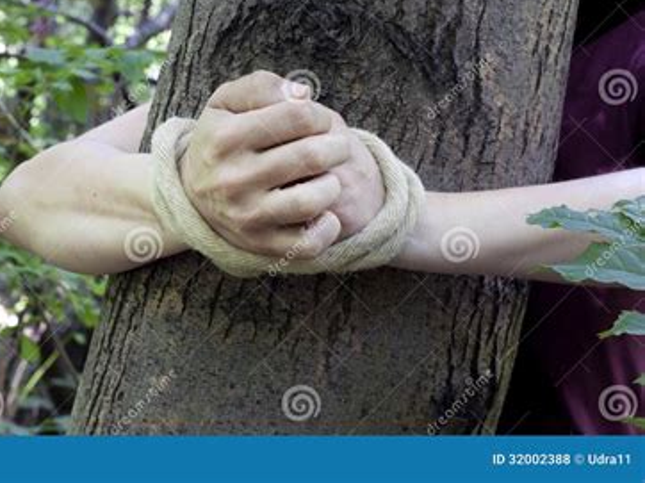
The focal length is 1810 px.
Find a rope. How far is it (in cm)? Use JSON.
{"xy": [252, 264], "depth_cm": 132.8}
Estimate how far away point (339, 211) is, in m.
1.320
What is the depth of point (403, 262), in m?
1.356
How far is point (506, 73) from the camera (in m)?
1.426
